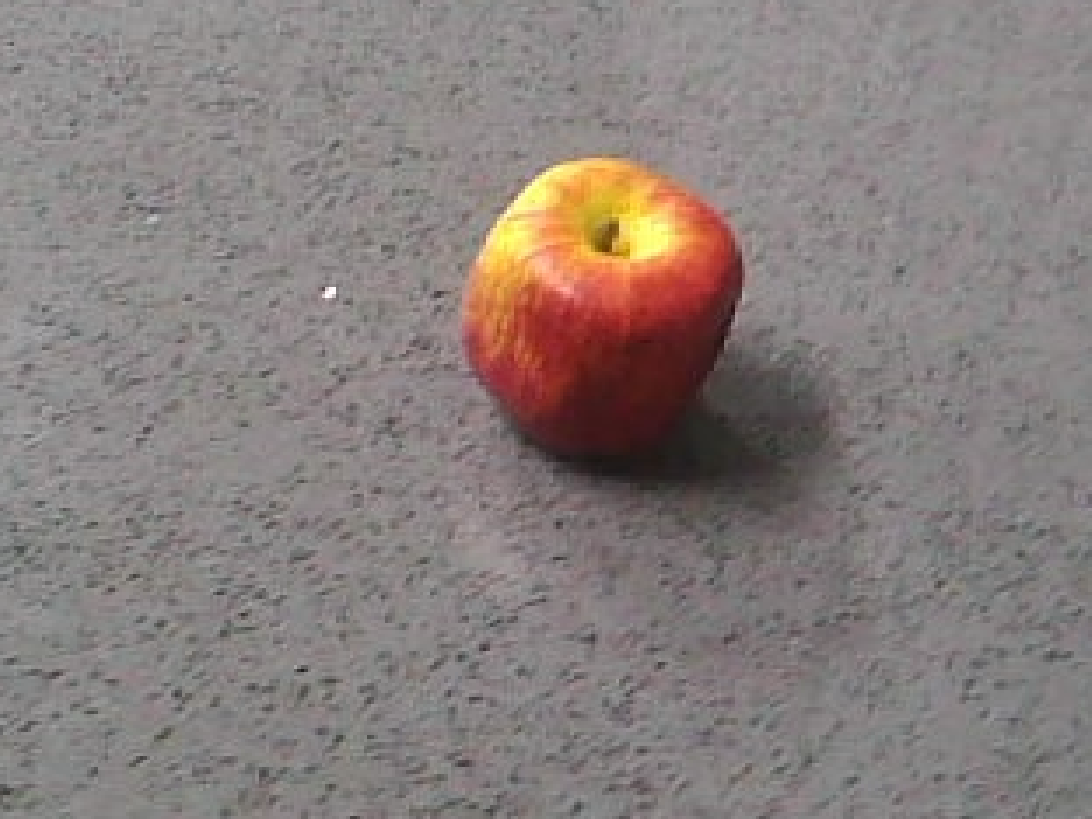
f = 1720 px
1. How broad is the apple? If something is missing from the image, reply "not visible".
About 0.066 m
